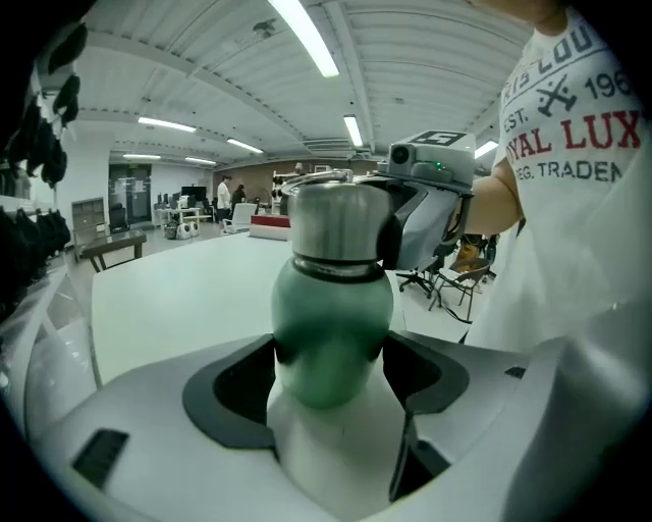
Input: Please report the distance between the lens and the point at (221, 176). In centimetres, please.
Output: That's 467.5 cm.
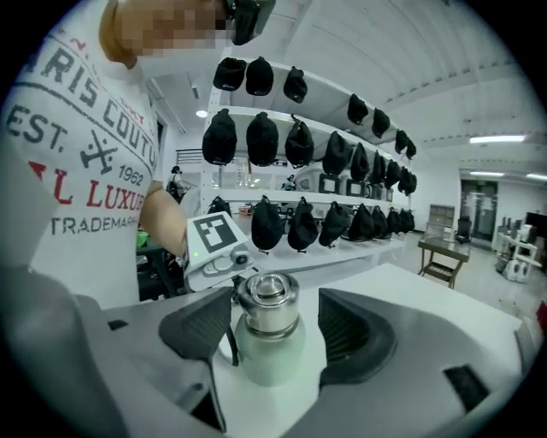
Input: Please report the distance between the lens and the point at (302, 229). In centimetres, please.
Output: That's 60.1 cm.
